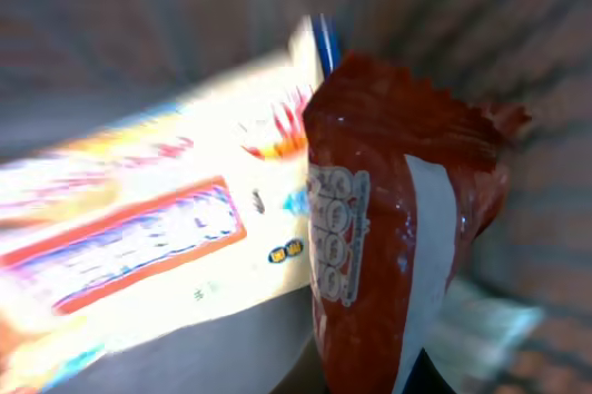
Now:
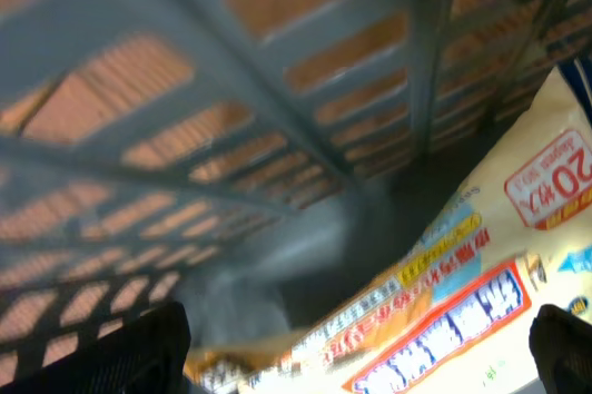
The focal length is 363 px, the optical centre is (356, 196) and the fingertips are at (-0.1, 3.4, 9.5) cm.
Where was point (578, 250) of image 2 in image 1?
[296, 192]
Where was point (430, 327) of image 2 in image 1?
[129, 223]
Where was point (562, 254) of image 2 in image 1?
[283, 191]
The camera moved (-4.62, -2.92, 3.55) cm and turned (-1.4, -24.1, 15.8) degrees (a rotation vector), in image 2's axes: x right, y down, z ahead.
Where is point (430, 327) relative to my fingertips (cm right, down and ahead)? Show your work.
In image 1: (129, 223)
Lens distortion: small
Corrected for the turn = (129, 223) rotated by (1.4, 24.1, -15.8) degrees = (316, 244)
Disparity in x = 316 − 430 = -114 px
Pixels from centre = 316 − 356 = -40 px
Depth = (focal length × move right − pixels from centre × move ahead) ÷ disparity = (363 × (-4.62) − (-40) × 3.55) ÷ (-114) = (-1677.06 − (-142)) ÷ (-114) = -1535.06 ÷ (-114) = 13.5 cm
Right of the camera = (x − centre x) × depth ÷ focal length = (430 − 356) × 13.5 ÷ 363 = 2.8 cm
Down from the camera = (y − centre y) × depth ÷ focal length = (327 − 196) × 13.5 ÷ 363 = 4.9 cm
Offset = (right, down, depth) − fingertips = (2.8, 4.9, 13.5) − (-0.1, 3.4, 9.5) = (2.9, 1.5, 4.0) cm
If I closed now, would that point be between the fingertips? no
